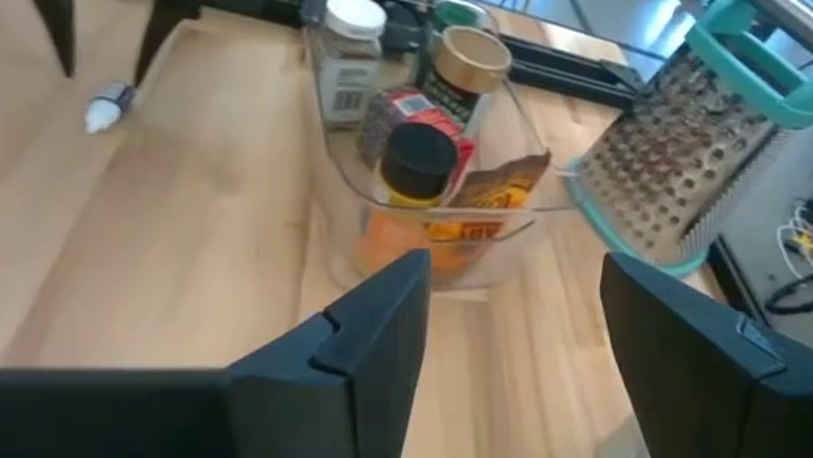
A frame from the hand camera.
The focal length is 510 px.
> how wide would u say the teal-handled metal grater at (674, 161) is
11.6 cm
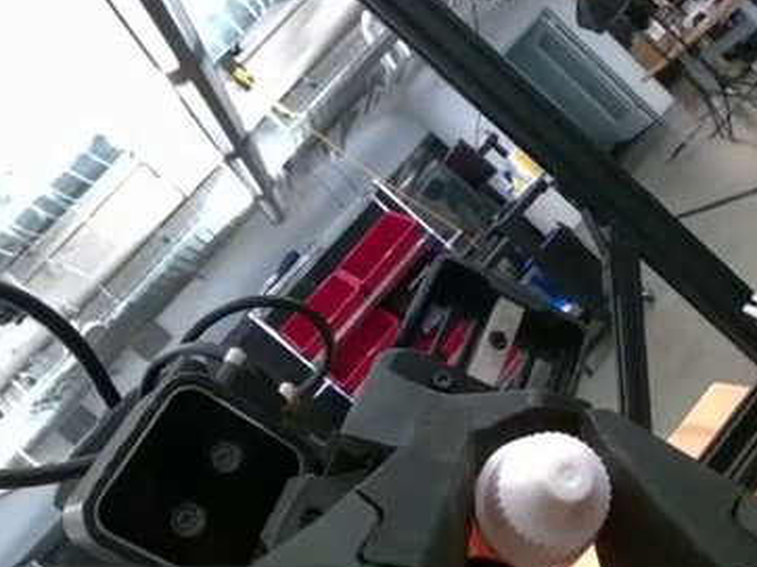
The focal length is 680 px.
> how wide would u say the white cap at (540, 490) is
1.6 cm
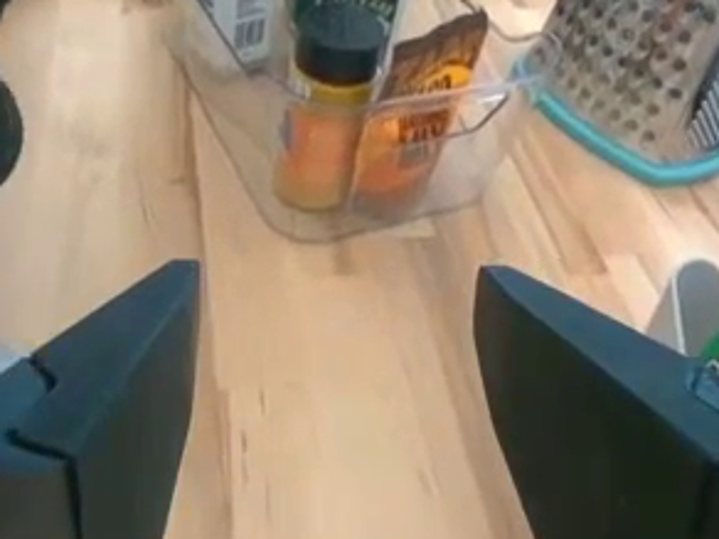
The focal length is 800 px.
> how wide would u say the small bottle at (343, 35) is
3.4 cm
